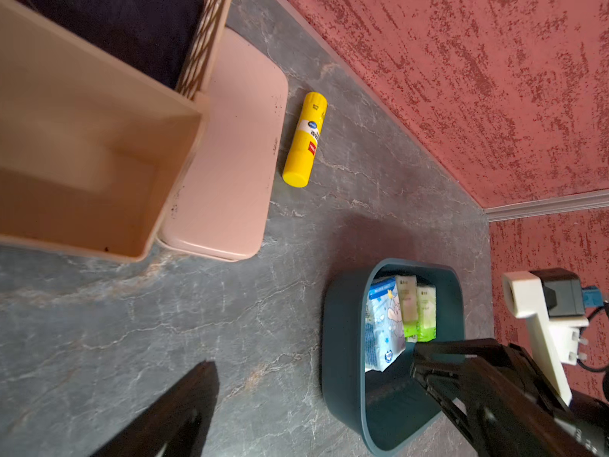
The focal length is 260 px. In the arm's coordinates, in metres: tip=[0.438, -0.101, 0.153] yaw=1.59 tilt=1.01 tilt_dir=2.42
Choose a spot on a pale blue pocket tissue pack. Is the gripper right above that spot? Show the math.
Pale blue pocket tissue pack: at (385, 340)
Spot straight below the gripper: (201, 330)
Offset right in the image: about 0.142 m
Offset up in the image: about -0.019 m
Image right, in the arm's axes = (cos(yaw), sin(yaw)) = (cos(1.59), sin(1.59)) = (-0.019, 1.000)
Image up, in the arm's axes = (-sin(yaw), cos(yaw)) = (-1.000, -0.019)
Move = offset right * image right + offset up * image up = 0.142 * (-0.019, 1.000) + (-0.019) * (-1.000, -0.019) = (0.016, 0.142) m
Target = tip + move = (0.438, -0.101) + (0.016, 0.142) = (0.454, 0.041) m
Distance to move = sqrt(0.016^2 + 0.142^2) = 0.143 m
Lined up (within 0.02 m)? 0.143 >= 0.02, so no
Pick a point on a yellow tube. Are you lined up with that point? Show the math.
Yellow tube: at (298, 165)
Spot straight below the gripper: (201, 330)
Offset right in the image: about 0.063 m
Offset up in the image: about 0.133 m
Image right, in the arm's axes = (cos(yaw), sin(yaw)) = (cos(1.59), sin(1.59)) = (-0.019, 1.000)
Image up, in the arm's axes = (-sin(yaw), cos(yaw)) = (-1.000, -0.019)
Move = offset right * image right + offset up * image up = 0.063 * (-0.019, 1.000) + 0.133 * (-1.000, -0.019) = (-0.134, 0.060) m
Target = tip + move = (0.438, -0.101) + (-0.134, 0.060) = (0.304, -0.041) m
Distance to move = sqrt((-0.134)^2 + 0.060^2) = 0.147 m
Lined up (within 0.02 m)? 0.147 >= 0.02, so no
